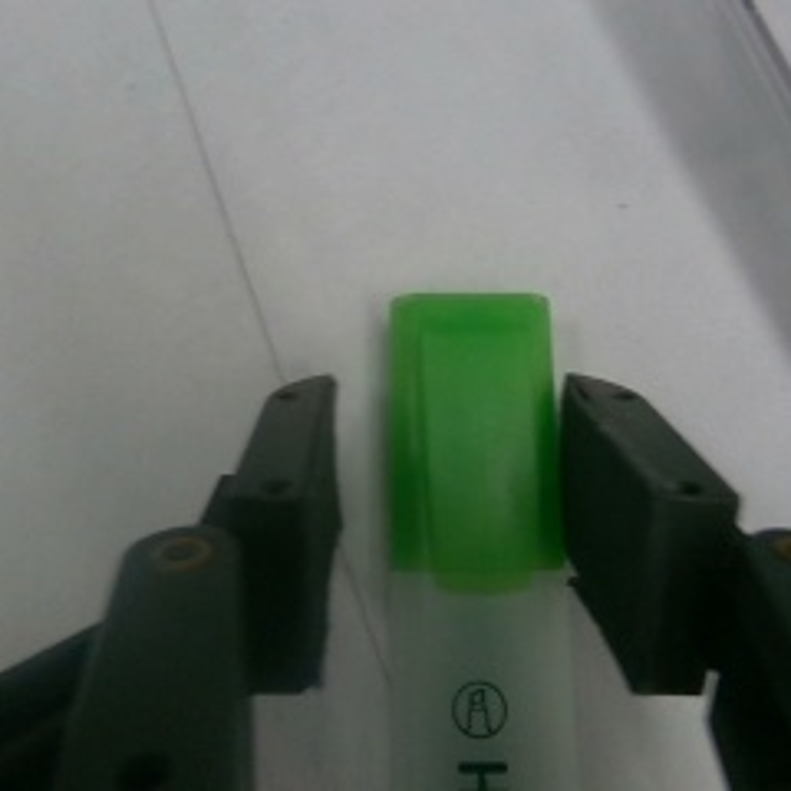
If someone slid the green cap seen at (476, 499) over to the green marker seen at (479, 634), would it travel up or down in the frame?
down
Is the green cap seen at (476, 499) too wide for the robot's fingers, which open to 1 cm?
yes
